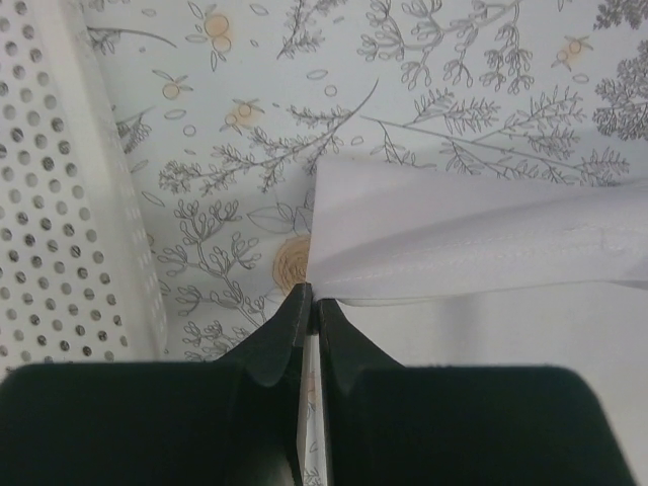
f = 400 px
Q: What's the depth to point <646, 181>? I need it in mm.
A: I'd estimate 228 millimetres.
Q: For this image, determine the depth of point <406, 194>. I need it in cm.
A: Around 20.6 centimetres.
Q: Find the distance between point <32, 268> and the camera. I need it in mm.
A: The depth is 210 millimetres.
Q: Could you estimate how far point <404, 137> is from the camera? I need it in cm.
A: About 22.0 centimetres from the camera.
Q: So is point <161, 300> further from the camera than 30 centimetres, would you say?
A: no
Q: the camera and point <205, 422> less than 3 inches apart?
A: yes
